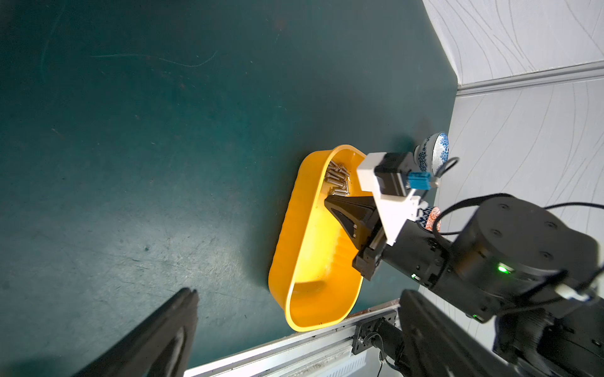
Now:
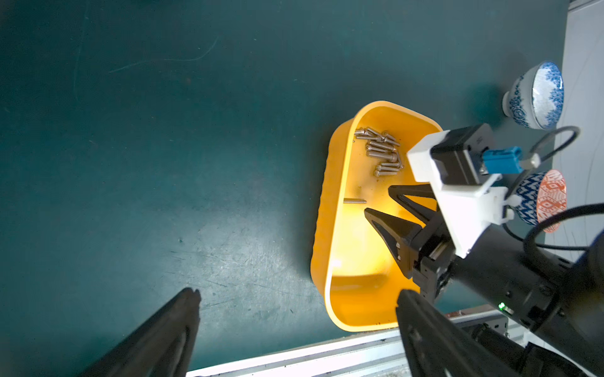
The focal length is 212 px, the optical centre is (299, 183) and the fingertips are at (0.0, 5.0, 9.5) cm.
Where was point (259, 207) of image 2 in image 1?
[231, 219]
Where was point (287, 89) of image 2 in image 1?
[272, 113]
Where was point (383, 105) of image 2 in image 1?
[349, 148]
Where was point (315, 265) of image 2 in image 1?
[274, 273]
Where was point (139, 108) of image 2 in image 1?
[122, 104]
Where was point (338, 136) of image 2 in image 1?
[309, 163]
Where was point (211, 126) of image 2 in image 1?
[198, 135]
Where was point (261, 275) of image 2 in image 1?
[223, 284]
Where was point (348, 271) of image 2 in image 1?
[299, 278]
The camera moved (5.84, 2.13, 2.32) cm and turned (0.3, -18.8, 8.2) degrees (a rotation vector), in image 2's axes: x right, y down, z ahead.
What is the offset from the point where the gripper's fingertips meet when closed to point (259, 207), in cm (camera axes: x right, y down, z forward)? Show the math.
In image 1: (231, 219)
Lens distortion: small
Without the rotation = (231, 219) rotated by (-0.3, 18.8, -8.2) degrees = (308, 223)
Parallax in x = 308 - 259 = 49 px
Pixels from centre = 308 - 299 = 9 px
Depth = (focal length · move right - pixels from centre · move ahead) / parallax = (212 · 5.84 - 9 · 2.32) / 49 = (1238.08 - 20.88) / 49 = 1217.2 / 49 = 24.8 cm
Right of the camera = (x - centre x) · depth / focal length = (259 - 299) · 24.8 / 212 = -4.7 cm
Down from the camera = (y - centre y) · depth / focal length = (207 - 183) · 24.8 / 212 = 2.8 cm
From the fingertips = (right, down, depth) - fingertips = (-4.7, 2.8, 24.8) - (0.0, 5.0, 9.5) = (-4.7, -2.2, 15.3) cm
Is that point where the fingertips would close? no
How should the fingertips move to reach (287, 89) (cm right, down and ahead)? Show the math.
In image 1: (272, 113)
Lens distortion: small
Without the rotation = (272, 113) rotated by (-0.3, 18.8, -8.2) degrees = (332, 113)
Parallax in x = 332 - 287 = 45 px
Pixels from centre = 332 - 299 = 33 px
Depth = (focal length · move right - pixels from centre · move ahead) / parallax = (212 · 5.84 - 33 · 2.32) / 45 = (1238.08 - 76.56) / 45 = 1161.52 / 45 = 25.8 cm
Right of the camera ≈ -1.5 cm
Down from the camera ≈ -10.7 cm
From the fingertips = (right, down, depth) - fingertips = (-1.5, -10.7, 25.8) - (0.0, 5.0, 9.5) = (-1.5, -15.7, 16.3) cm
Is that point where the fingertips would close? no
